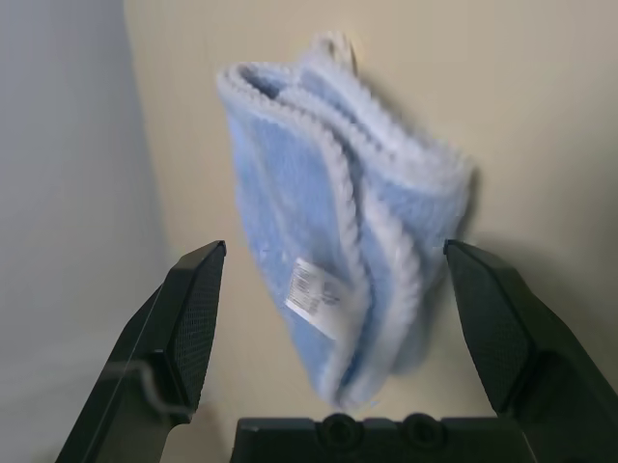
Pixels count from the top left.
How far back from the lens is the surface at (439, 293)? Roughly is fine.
The z-distance from the camera to the surface at (439, 293) is 16 centimeters.
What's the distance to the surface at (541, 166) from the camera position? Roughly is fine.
The surface at (541, 166) is at a depth of 12 centimeters.
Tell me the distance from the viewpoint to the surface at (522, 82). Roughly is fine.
In this image, the depth of the surface at (522, 82) is roughly 12 centimeters.
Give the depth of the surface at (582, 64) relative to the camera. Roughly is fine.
The depth of the surface at (582, 64) is 10 centimeters.
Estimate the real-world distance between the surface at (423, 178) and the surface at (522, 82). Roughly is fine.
The 3D distance between the surface at (423, 178) and the surface at (522, 82) comes to 4 centimeters.
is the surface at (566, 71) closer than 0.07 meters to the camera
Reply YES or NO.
NO
